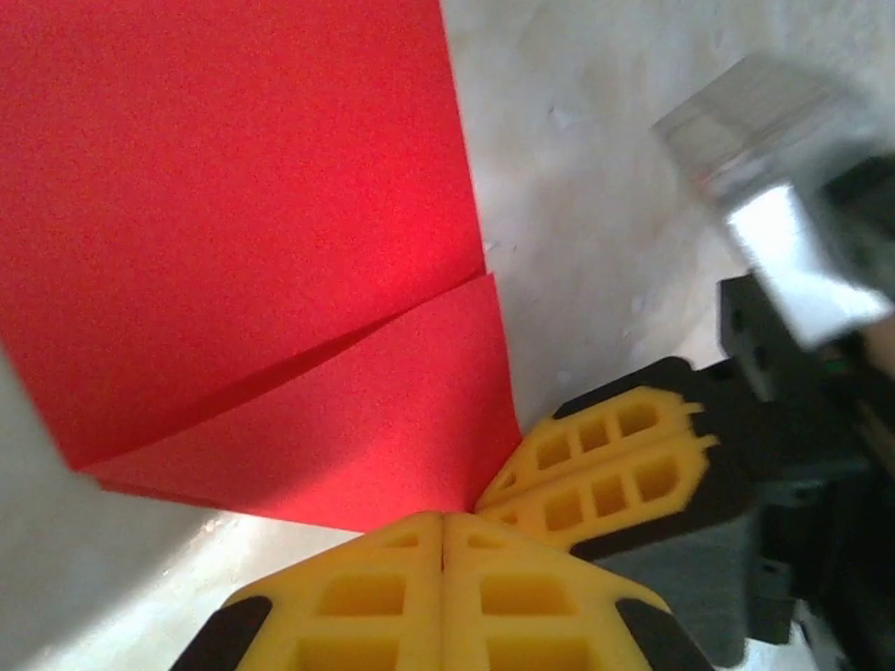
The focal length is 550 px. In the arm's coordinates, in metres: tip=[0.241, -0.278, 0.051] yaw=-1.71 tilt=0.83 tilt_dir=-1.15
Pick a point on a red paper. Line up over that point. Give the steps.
Red paper: pixel (396, 427)
Going straight down, the gripper lands at: (331, 489)
Gap right in the image ~ 0.018 m
Gap up in the image ~ 0.012 m
Image right, in the arm's axes = (cos(yaw), sin(yaw)) = (cos(-1.71), sin(-1.71)) = (-0.139, -0.990)
Image up, in the arm's axes = (-sin(yaw), cos(yaw)) = (0.990, -0.139)
Move = gap right * image right + gap up * image up = 0.018 * (-0.139, -0.990) + 0.012 * (0.990, -0.139) = (0.009, -0.019) m
Goal = tip + move = (0.241, -0.278) + (0.009, -0.019) = (0.250, -0.297) m
Distance to move = sqrt(0.009**2 + (-0.019)**2) = 0.021 m
Lined up already (within 0.02 m)? 0.021 >= 0.02, so no
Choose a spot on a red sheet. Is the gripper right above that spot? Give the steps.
Red sheet: pixel (234, 178)
Going straight down, the gripper lands at: (331, 489)
Gap right in the image ~ -0.021 m
Gap up in the image ~ 0.064 m
Image right, in the arm's axes = (cos(yaw), sin(yaw)) = (cos(-1.71), sin(-1.71)) = (-0.139, -0.990)
Image up, in the arm's axes = (-sin(yaw), cos(yaw)) = (0.990, -0.139)
Move = gap right * image right + gap up * image up = -0.021 * (-0.139, -0.990) + 0.064 * (0.990, -0.139) = (0.066, 0.012) m
Goal = tip + move = (0.241, -0.278) + (0.066, 0.012) = (0.307, -0.266) m
Distance to move = sqrt(0.066**2 + 0.012**2) = 0.067 m
Lined up (within 0.02 m)? 0.067 >= 0.02, so no
